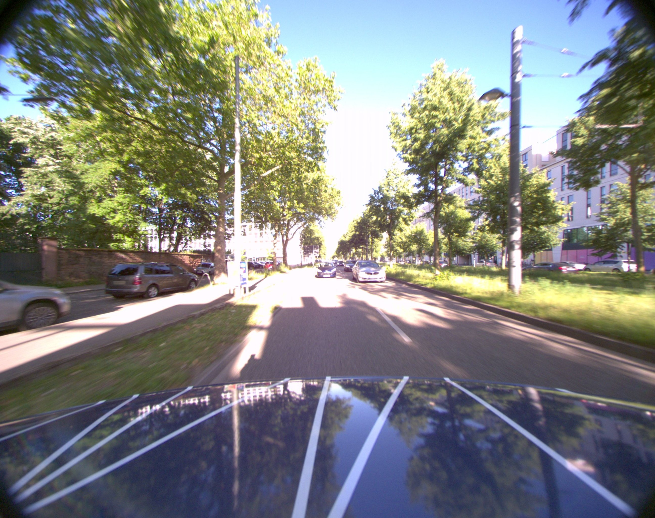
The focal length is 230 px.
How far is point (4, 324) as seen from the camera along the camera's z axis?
459 centimetres

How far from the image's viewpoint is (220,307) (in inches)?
283

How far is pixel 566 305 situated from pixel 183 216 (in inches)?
1176

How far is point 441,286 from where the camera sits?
403 inches

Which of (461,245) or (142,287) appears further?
(461,245)

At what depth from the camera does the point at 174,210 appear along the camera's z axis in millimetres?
24786

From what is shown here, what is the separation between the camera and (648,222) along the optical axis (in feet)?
69.9

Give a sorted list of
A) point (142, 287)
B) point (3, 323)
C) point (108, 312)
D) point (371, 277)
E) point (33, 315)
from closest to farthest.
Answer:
point (3, 323) < point (33, 315) < point (108, 312) < point (142, 287) < point (371, 277)

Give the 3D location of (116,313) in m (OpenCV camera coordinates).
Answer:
(-6.97, 1.70, 7.56)

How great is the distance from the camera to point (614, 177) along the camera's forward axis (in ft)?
112

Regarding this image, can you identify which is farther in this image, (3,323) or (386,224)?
(386,224)

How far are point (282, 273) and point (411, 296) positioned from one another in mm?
17788

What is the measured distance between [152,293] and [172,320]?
618cm

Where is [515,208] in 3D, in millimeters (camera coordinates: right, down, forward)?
(5888, -1684, 7260)

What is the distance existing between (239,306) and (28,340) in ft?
13.5

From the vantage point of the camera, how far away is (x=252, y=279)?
1643 cm

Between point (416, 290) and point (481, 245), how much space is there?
39067 millimetres

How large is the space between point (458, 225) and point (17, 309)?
1419 inches

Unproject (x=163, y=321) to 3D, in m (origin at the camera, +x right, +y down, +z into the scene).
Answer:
(-4.03, 1.46, 5.61)

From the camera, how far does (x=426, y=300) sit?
9.06m

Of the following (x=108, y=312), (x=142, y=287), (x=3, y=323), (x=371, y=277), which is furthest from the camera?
(x=371, y=277)

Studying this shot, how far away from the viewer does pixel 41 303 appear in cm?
516

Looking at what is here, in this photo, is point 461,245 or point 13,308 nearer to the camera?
point 13,308
